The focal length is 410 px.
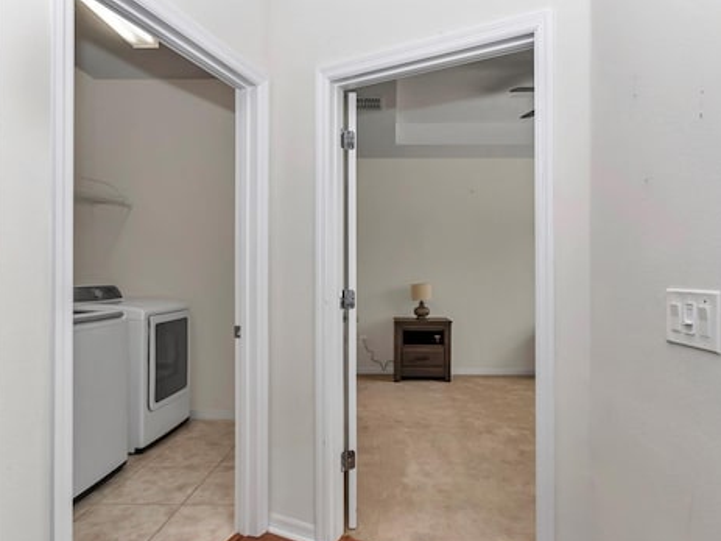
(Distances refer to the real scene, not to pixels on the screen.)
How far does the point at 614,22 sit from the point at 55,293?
1.78 meters

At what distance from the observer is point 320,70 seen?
1856mm

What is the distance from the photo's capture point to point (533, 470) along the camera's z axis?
7.88ft

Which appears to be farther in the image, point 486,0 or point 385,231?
point 385,231

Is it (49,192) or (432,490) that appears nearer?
(49,192)

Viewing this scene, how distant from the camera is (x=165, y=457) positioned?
2753mm

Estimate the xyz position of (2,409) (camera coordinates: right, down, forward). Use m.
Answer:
(-0.85, 0.33, 1.04)

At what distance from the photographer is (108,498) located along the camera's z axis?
228 cm

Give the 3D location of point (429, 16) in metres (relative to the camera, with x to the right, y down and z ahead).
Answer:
(0.28, -1.02, 1.61)

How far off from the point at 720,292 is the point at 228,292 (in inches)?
125

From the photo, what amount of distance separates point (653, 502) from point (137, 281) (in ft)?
11.9

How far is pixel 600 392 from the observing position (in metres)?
1.26

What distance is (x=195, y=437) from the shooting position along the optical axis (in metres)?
3.08

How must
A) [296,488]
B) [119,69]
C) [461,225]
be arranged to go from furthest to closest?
[461,225] > [119,69] > [296,488]

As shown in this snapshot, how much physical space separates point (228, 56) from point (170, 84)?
2.01 m

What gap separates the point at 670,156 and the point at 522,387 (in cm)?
376

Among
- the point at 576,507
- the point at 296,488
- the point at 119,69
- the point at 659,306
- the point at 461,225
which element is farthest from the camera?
the point at 461,225

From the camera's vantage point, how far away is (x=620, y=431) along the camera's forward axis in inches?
45.6

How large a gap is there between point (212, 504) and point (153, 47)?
290cm

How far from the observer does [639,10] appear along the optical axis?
106 centimetres

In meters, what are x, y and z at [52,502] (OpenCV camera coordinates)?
(-0.80, 0.61, 1.14)

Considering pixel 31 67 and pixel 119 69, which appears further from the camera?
pixel 119 69

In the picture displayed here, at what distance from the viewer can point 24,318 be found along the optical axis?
1.09 meters
